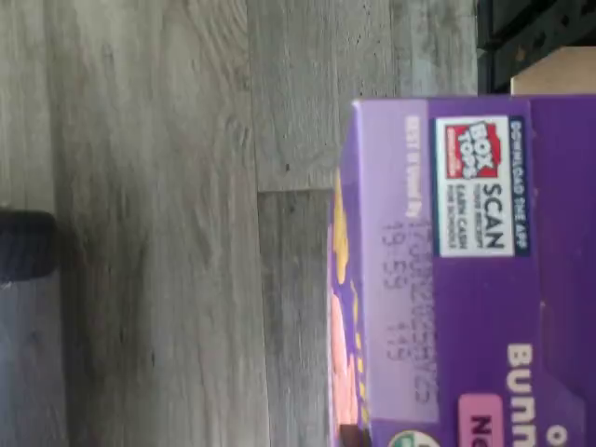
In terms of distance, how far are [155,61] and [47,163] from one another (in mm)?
144

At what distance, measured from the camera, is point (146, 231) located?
55.5 cm

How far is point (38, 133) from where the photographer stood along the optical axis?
1.799 feet

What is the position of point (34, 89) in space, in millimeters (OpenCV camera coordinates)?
(-262, -139, 547)

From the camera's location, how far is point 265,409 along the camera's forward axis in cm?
56.3

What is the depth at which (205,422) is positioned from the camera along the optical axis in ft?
1.835

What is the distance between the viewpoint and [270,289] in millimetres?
561

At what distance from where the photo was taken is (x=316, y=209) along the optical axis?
0.563 metres

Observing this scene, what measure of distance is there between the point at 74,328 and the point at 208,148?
21.9 cm

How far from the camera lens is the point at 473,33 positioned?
0.570m

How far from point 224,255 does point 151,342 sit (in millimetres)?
111

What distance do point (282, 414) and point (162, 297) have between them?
0.167m

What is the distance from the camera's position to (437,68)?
568 mm

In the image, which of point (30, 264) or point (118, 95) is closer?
point (30, 264)

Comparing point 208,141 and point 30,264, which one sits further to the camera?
point 208,141

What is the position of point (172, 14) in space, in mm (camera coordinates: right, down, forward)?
(-130, -214, 553)

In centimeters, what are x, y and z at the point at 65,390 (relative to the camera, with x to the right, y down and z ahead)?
(-23.5, 15.3, 55.2)

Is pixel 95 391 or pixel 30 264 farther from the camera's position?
pixel 95 391

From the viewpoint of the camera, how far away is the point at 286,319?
56.2 centimetres

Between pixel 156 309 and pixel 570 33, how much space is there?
42.6cm

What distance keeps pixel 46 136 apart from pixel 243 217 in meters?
0.205
